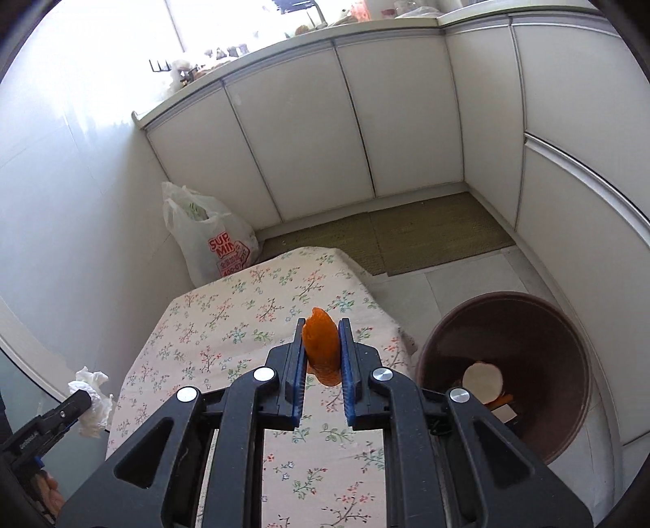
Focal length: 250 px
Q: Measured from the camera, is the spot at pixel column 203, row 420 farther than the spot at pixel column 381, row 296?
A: nope
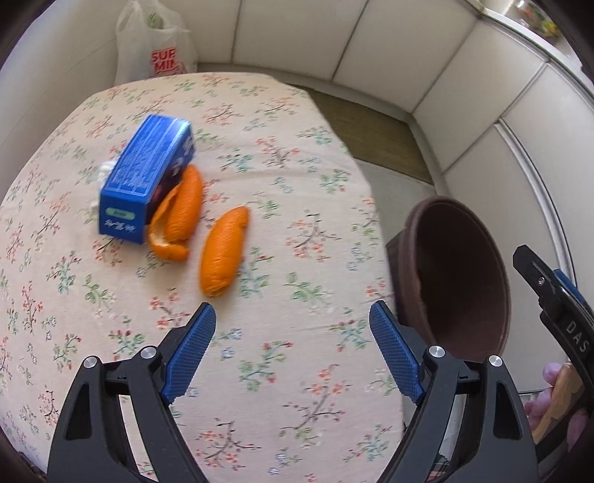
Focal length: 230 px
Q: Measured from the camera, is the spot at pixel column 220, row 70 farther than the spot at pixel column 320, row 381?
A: yep
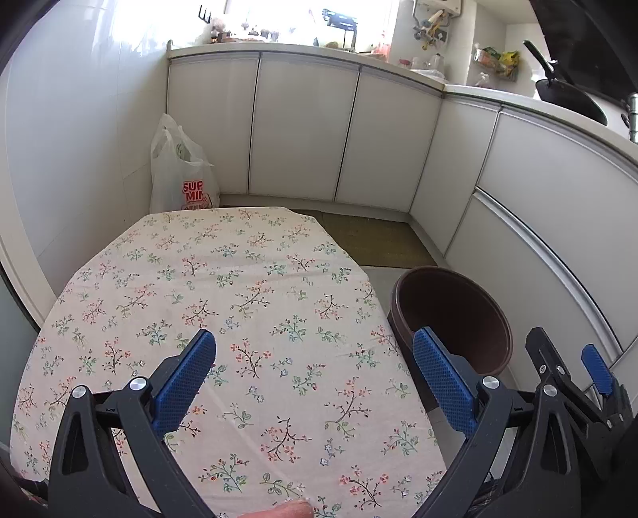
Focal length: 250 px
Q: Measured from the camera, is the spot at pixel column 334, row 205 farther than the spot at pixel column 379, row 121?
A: yep
